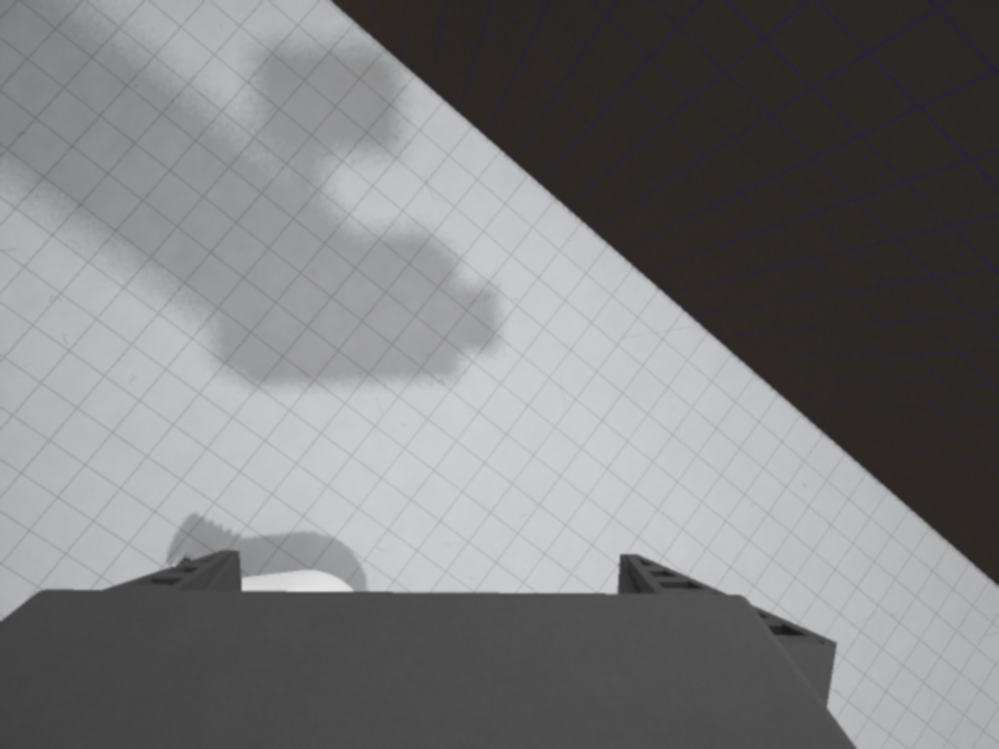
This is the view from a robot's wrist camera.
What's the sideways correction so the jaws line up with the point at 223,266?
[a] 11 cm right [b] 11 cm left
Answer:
b
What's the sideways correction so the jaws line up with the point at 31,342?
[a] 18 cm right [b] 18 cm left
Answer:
b
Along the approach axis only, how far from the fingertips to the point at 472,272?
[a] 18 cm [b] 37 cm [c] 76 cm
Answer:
a
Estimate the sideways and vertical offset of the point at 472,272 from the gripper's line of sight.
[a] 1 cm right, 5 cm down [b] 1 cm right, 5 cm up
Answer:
b
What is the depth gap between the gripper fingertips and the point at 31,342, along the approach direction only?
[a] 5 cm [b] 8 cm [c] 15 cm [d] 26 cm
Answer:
c
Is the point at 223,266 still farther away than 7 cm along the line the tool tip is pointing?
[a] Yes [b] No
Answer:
a
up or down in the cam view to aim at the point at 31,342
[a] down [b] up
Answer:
b
